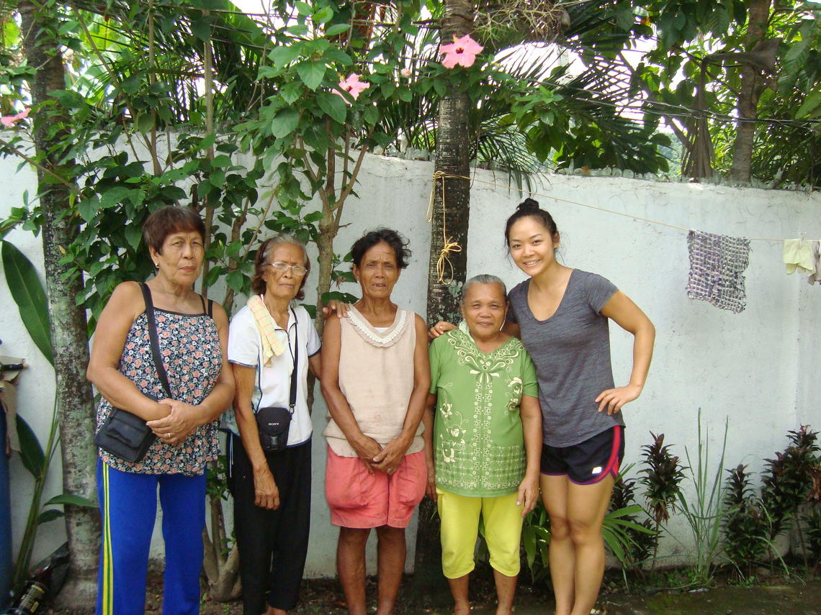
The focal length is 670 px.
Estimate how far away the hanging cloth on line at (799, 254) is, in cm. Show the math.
Edge pixels: (801, 238), (801, 272)
Physical size ≈ 19.1 cm
Apparent size = 272 - 238 = 34 px
Distance from the camera = focal length · physical size / apparent size = 670 · 19.1 / 34 = 376.4 cm
